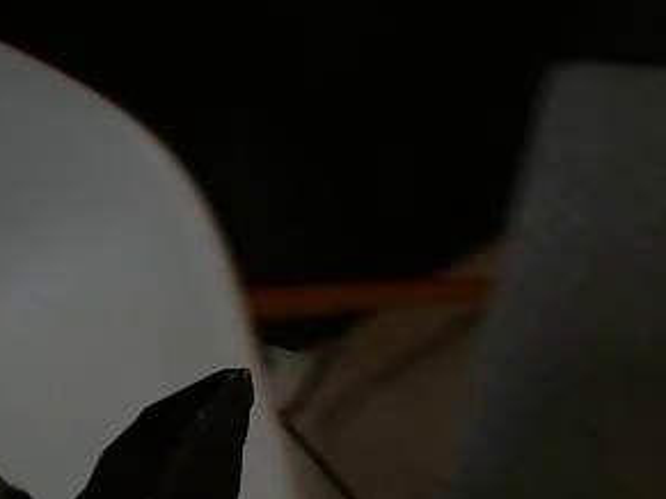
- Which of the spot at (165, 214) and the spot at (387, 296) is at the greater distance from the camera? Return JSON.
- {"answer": "spot at (387, 296)"}
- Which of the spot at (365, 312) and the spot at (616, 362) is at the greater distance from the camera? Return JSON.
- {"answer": "spot at (365, 312)"}
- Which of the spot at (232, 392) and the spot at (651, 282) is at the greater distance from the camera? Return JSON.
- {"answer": "spot at (651, 282)"}
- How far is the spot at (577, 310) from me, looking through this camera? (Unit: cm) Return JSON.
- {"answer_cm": 30.1}
